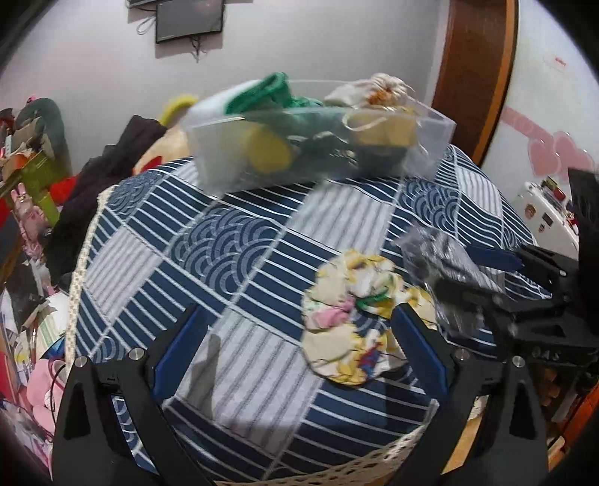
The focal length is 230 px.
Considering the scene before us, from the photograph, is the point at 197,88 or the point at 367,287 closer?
the point at 367,287

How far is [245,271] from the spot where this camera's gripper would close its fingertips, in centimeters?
4.9

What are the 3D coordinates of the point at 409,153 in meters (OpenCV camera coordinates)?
(0.109, -0.087, 0.200)

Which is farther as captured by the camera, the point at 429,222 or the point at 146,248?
the point at 429,222

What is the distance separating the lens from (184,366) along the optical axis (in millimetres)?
76

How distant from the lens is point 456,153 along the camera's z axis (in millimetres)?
272

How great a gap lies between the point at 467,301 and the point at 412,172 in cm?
15.9

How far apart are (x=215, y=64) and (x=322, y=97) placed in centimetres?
124.6

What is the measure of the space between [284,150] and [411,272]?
135mm

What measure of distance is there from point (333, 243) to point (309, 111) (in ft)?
0.339

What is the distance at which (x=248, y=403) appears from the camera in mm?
101

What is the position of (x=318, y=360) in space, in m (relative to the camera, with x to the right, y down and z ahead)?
(0.010, 0.066, 0.115)

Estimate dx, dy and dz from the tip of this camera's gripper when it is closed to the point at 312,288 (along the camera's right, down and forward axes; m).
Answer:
(0.008, -0.005, 0.010)

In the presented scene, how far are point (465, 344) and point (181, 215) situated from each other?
0.828ft

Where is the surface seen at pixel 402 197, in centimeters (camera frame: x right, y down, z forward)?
(9.9, -4.2, 20.5)

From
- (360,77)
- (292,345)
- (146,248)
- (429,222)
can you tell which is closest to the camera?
(292,345)

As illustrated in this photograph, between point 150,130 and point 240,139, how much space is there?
66.2cm

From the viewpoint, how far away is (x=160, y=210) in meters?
0.185

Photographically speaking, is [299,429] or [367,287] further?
[367,287]

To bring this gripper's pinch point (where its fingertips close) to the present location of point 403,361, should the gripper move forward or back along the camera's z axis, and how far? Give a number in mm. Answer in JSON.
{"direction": "back", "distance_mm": 23}

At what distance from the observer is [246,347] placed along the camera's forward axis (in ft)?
0.409

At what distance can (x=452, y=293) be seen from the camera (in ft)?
0.380

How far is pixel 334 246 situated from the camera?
17.4cm

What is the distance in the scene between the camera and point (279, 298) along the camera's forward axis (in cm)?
14.8

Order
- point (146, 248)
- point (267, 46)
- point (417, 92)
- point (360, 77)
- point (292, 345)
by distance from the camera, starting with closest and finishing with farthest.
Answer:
point (292, 345) → point (146, 248) → point (267, 46) → point (360, 77) → point (417, 92)

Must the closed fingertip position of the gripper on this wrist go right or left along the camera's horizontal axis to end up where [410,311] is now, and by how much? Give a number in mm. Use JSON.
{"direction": "right", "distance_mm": 52}

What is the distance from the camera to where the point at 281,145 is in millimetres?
174
